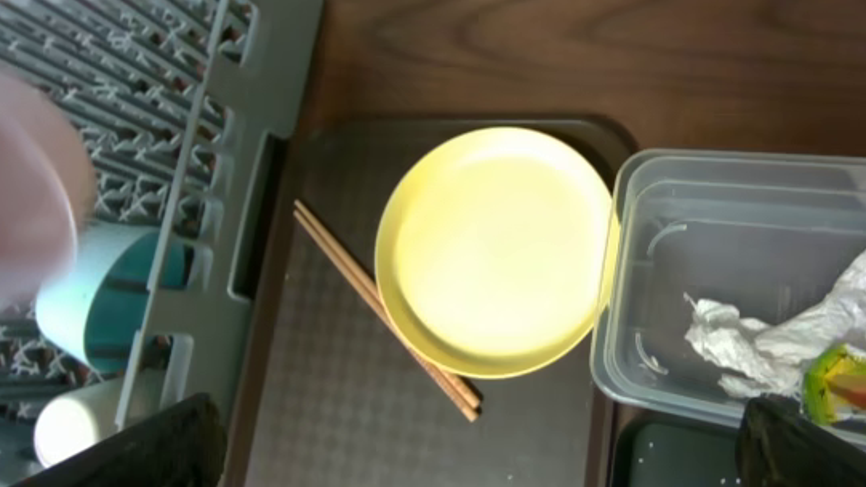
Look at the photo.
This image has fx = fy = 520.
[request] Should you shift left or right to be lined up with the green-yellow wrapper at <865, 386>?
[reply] Hmm, right.
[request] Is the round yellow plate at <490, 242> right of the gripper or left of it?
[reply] Right!
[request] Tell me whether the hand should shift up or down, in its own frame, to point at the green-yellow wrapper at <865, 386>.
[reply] Move down.
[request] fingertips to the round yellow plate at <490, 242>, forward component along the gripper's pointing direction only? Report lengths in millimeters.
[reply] About 295 millimeters along the axis.
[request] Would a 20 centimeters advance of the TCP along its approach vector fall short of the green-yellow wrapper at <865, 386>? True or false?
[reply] False
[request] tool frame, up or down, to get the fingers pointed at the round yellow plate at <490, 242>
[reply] Move down.
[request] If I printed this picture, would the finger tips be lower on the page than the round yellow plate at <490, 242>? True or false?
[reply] True.
